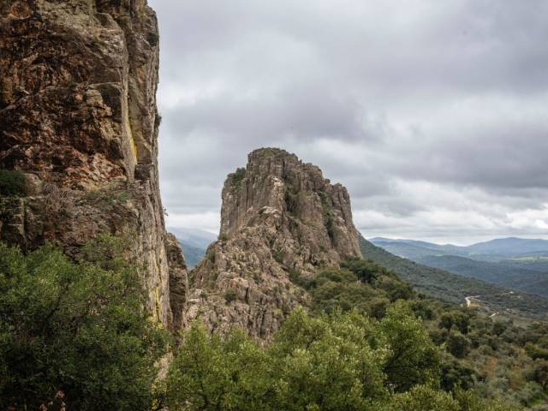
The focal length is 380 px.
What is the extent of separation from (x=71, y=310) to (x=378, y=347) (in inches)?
981

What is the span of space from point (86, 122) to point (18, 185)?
23.5ft

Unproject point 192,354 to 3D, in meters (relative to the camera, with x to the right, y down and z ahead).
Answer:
(-5.25, 9.63, 24.74)

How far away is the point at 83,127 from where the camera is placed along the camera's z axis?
31688 mm

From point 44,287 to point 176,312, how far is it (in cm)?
2389

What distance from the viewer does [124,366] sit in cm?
1993

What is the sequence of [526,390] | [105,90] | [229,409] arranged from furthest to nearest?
[526,390]
[105,90]
[229,409]

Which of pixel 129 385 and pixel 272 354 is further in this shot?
pixel 272 354

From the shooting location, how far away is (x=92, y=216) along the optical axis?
91.5 ft

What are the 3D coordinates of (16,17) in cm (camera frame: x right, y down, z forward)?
(-2100, -1536, 3186)

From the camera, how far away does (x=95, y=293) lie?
68.9ft

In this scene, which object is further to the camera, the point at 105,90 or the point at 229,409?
the point at 105,90

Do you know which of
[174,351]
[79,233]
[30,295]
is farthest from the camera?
[174,351]

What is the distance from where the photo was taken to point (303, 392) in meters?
24.5

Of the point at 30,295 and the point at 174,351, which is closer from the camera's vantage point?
the point at 30,295

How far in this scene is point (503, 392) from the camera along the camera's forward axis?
6230 centimetres

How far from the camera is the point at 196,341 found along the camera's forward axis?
25.4 metres

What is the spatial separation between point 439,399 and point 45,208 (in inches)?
1177

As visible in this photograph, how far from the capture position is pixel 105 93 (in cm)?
3253

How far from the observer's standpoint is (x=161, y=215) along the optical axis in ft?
142

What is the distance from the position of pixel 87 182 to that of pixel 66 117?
19.0 feet

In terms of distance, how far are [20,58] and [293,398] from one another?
33.7 metres

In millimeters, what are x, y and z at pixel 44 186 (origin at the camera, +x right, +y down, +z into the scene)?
(-16970, -1427, 28856)
